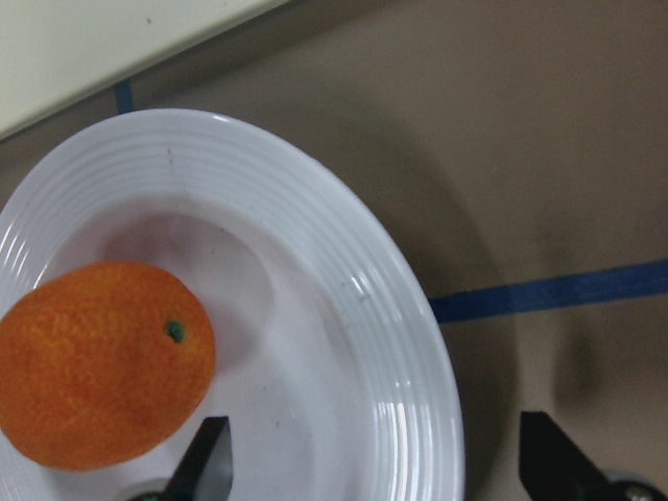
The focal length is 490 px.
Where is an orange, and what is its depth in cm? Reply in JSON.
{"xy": [108, 349], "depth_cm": 15.0}
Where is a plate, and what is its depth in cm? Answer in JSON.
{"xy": [335, 388], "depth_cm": 17.3}
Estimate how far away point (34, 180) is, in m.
0.197
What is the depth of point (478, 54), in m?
0.160
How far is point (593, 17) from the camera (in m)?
0.147
